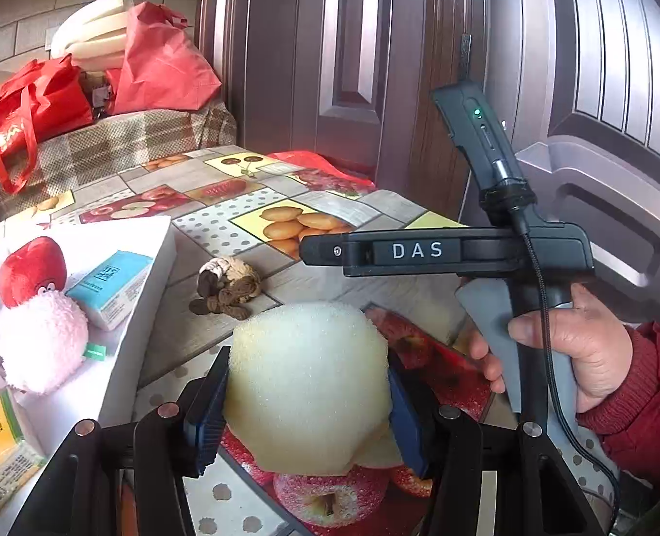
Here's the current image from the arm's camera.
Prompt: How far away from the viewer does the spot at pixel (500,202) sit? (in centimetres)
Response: Roughly 11.8 centimetres from the viewpoint.

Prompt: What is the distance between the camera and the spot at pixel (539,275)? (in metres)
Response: 0.106 metres or so.

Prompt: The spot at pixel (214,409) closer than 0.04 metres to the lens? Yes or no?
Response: No

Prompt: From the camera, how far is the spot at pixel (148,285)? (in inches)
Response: Roughly 7.0 inches.

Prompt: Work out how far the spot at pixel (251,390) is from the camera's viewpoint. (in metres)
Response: About 0.091 metres from the camera.

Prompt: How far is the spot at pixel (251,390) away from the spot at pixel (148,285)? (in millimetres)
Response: The distance is about 135 millimetres.

